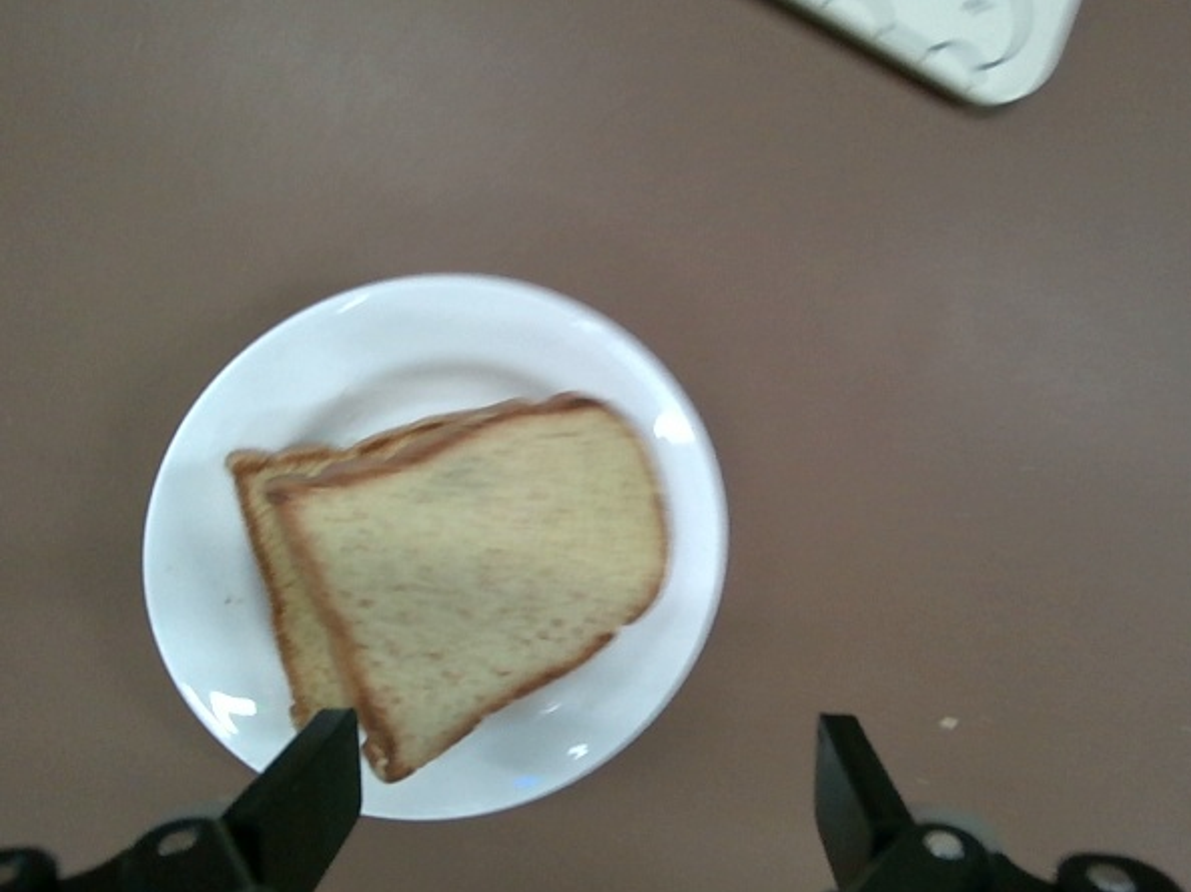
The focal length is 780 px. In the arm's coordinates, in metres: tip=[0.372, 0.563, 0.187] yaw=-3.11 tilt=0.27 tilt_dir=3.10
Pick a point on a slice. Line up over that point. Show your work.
Slice: at (482, 568)
Where the gripper would land: (517, 562)
Offset right in the image ≈ -0.013 m
Offset up in the image ≈ -0.001 m
Image right, in the arm's axes = (cos(yaw), sin(yaw)) = (cos(-3.11), sin(-3.11)) = (-1.000, -0.032)
Image up, in the arm's axes = (-sin(yaw), cos(yaw)) = (0.032, -1.000)
Move = offset right × image right + offset up × image up = -0.013 × (-1.000, -0.032) + (-0.001) × (0.032, -1.000) = (0.013, 0.001) m
Target = tip + move = (0.372, 0.563) + (0.013, 0.001) = (0.385, 0.564) m
Length of the move = √(0.013² + 0.001²) = 0.013 m
Lined up before the move (within 0.02 m)? 0.013 < 0.02, so yes
